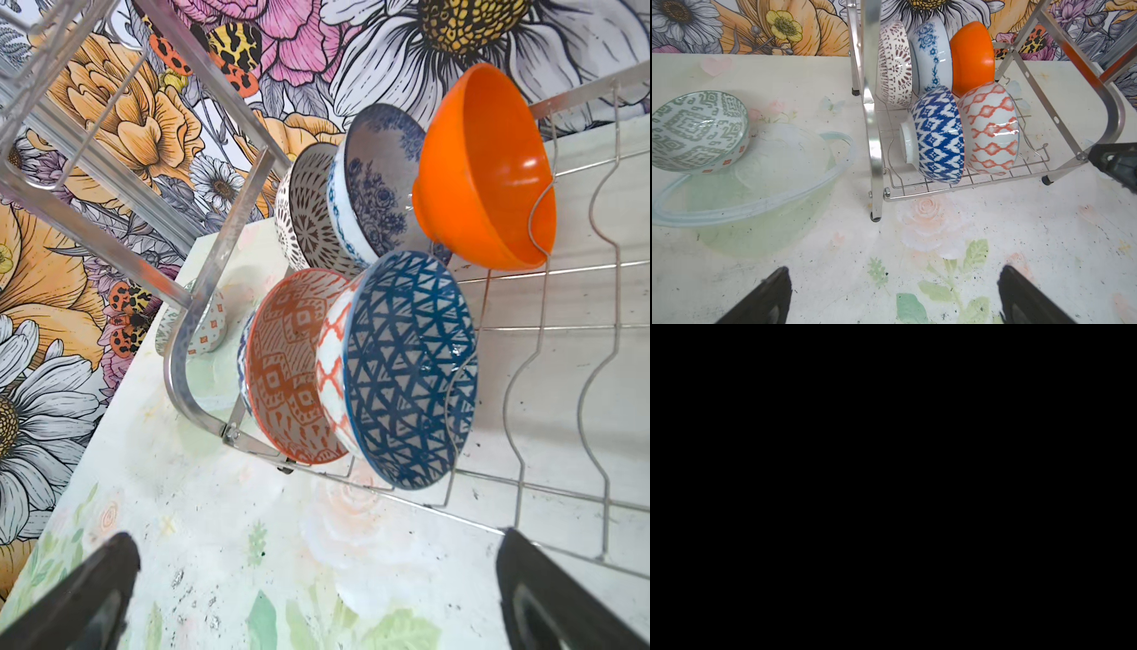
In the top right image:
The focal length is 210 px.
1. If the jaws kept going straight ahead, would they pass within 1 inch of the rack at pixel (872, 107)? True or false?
False.
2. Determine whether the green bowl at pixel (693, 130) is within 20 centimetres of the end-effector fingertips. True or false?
False.
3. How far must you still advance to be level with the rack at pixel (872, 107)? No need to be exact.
~14 centimetres.
